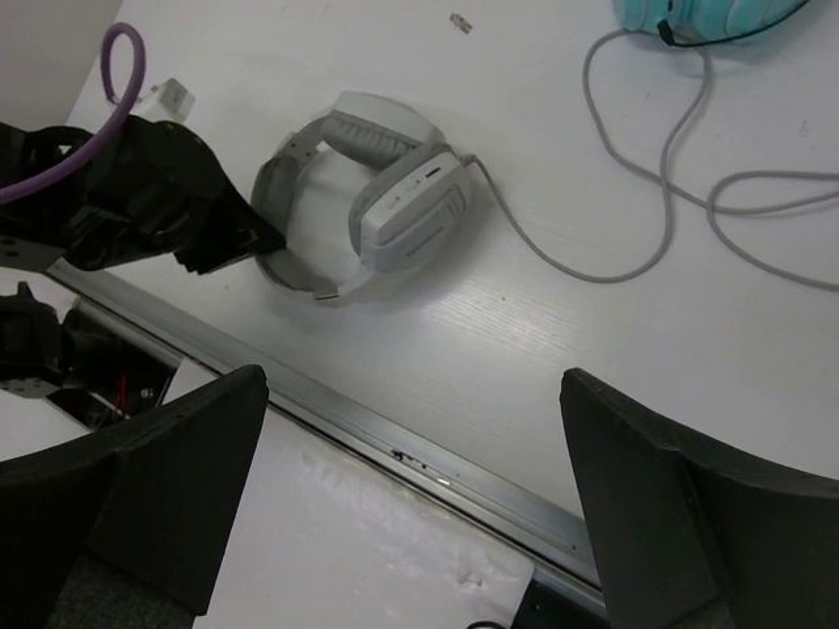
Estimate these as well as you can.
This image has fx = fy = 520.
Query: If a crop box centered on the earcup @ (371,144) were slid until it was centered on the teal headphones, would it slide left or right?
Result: right
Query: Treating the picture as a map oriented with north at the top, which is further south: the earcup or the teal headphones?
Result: the earcup
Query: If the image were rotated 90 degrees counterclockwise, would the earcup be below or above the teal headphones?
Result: below
